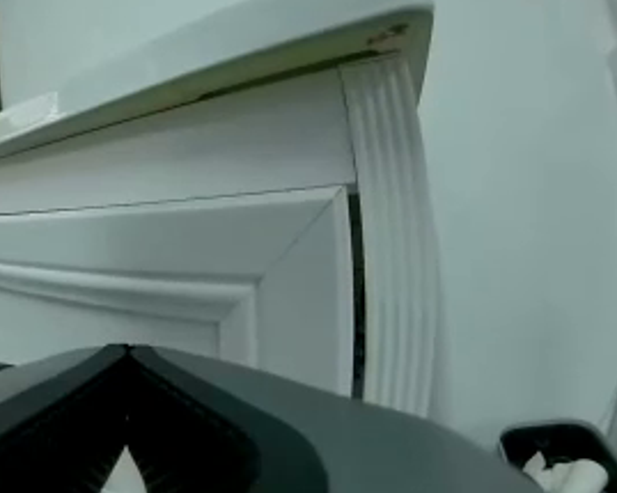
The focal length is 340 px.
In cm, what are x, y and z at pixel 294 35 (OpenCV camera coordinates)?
(0.1, -14.4, 22.5)

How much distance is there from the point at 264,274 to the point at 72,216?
0.246 meters

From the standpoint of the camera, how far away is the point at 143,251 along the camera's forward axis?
33.3 cm

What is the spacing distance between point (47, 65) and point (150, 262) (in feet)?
3.657

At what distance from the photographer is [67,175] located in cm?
34.3

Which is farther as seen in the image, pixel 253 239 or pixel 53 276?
pixel 53 276

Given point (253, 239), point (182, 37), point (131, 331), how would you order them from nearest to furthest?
point (182, 37), point (253, 239), point (131, 331)

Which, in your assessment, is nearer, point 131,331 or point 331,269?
point 331,269

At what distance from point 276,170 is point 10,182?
1.322ft

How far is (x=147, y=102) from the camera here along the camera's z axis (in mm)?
281

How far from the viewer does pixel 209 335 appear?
335mm

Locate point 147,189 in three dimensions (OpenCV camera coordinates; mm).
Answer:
(-158, -56, 323)

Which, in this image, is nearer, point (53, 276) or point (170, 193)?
point (170, 193)

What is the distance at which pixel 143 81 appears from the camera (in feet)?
0.840

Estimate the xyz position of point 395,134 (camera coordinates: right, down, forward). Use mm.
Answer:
(69, -82, 274)

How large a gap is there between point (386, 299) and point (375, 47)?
188mm

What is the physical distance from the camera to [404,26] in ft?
0.747

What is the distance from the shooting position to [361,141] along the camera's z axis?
0.279 meters

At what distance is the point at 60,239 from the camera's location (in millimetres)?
357

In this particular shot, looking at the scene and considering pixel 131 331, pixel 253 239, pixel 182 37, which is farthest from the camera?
pixel 131 331

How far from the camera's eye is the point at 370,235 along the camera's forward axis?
28.9cm

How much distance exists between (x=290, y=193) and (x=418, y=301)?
5.14 inches

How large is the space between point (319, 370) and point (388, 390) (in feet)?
0.191
